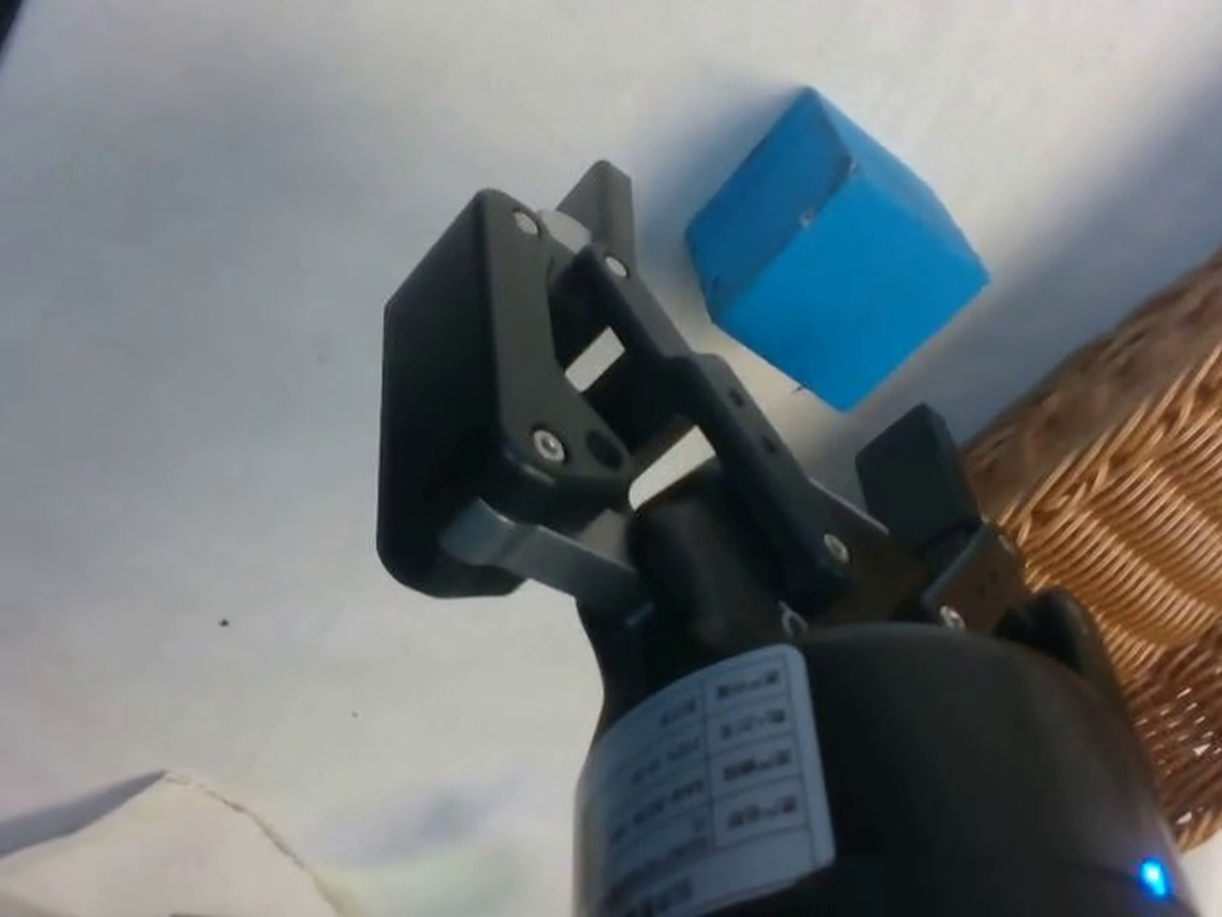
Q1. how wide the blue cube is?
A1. about 6.7 centimetres

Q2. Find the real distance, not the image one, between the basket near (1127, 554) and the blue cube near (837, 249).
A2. about 19.1 centimetres

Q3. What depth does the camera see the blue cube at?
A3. about 27.4 centimetres

